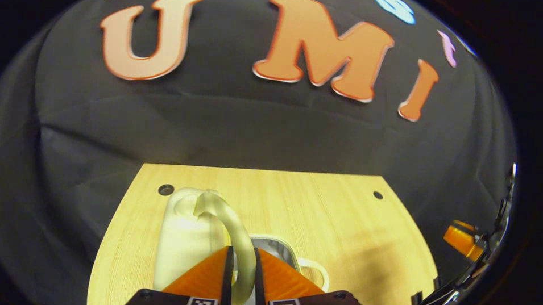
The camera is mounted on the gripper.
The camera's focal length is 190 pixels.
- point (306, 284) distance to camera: 83 mm
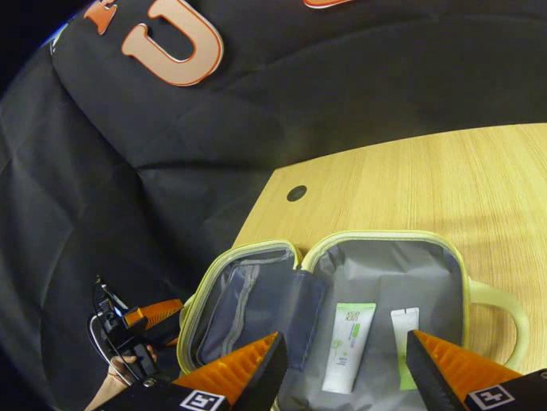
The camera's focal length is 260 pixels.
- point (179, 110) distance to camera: 626 mm
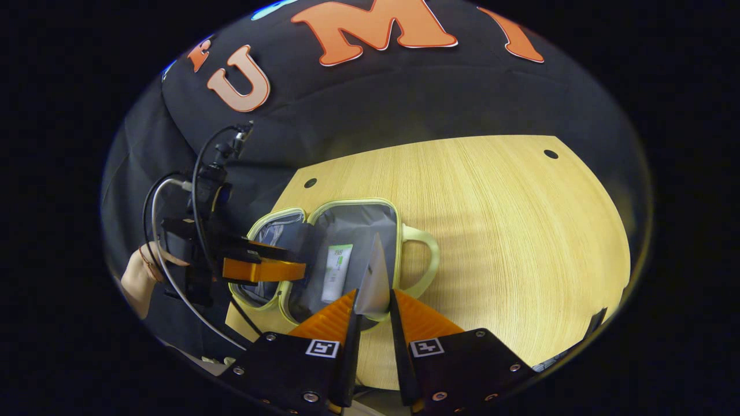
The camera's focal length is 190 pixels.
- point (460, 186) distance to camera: 427 mm
